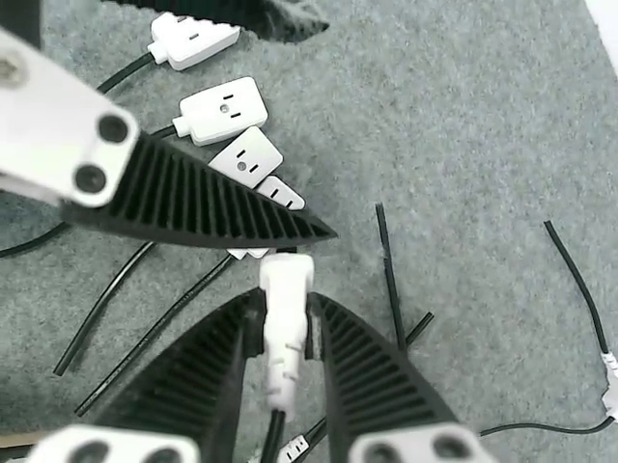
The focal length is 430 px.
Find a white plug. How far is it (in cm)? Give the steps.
Position in the image: (217, 113)
Edges: (175, 128), (261, 99)
Apparent span = sqrt((261 - 175)**2 + (128 - 99)**2) = 91 px
Real span ~ 5.8 cm
Distance from the camera = focal length * real span / apparent span = 430 * 5.8 / 91 = 27.4 cm
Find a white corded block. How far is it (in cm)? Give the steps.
Position in the image: (286, 274)
Edges: (287, 254), (287, 421)
Apparent span = 421 - 254 = 167 px
Real span ~ 4.8 cm
Distance from the camera = focal length * real span / apparent span = 430 * 4.8 / 167 = 12.4 cm
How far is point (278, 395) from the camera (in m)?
0.115
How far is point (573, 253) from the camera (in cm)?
38.2
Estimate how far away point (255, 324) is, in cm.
11.9
